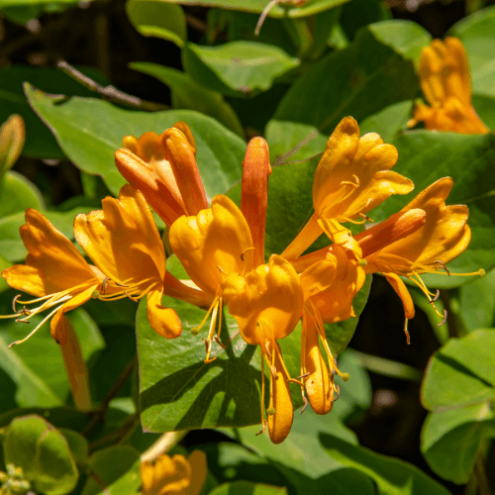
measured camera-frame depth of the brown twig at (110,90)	8.5 in.
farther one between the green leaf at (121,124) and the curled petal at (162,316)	The green leaf.
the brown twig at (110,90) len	1.2 in.
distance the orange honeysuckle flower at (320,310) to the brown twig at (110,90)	3.9 in.
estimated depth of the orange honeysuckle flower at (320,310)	5.8 in.
